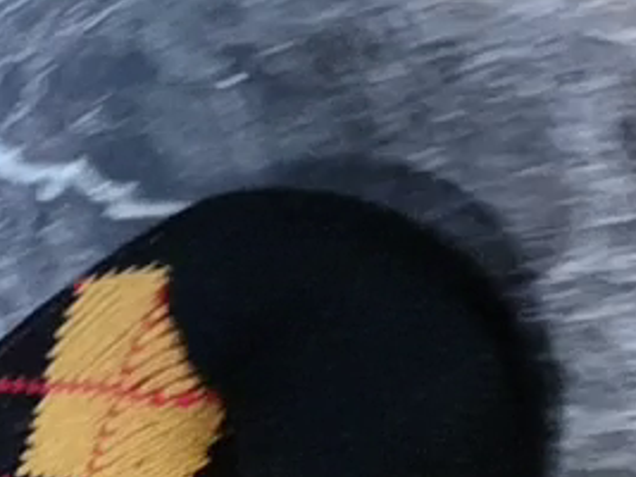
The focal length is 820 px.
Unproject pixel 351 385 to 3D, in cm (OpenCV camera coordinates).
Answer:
(0.4, 1.8, 9.9)

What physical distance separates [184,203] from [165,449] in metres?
0.037

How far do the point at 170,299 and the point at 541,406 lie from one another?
2.09 inches

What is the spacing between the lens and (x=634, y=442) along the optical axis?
88 mm

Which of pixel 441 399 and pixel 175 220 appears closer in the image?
pixel 441 399

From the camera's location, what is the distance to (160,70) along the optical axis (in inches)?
5.18

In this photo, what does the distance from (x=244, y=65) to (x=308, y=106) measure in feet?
0.047

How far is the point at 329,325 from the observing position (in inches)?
4.05

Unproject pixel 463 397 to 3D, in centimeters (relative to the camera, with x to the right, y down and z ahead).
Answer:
(1.7, 1.9, 9.3)

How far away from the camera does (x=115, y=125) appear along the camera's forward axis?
0.441ft

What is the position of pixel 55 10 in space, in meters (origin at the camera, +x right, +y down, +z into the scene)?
(-0.051, -0.043, 0.148)

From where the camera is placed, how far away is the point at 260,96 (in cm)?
12.1

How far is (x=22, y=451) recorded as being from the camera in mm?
123

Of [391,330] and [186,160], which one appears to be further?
[186,160]

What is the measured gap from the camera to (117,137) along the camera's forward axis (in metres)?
0.133

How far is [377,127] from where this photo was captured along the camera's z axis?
0.111 metres

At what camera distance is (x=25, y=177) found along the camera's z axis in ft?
0.468

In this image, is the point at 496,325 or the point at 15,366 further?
the point at 15,366

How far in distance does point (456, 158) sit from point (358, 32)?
0.025m

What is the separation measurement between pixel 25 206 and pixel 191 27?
0.045 m

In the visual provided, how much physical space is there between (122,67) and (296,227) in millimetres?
51
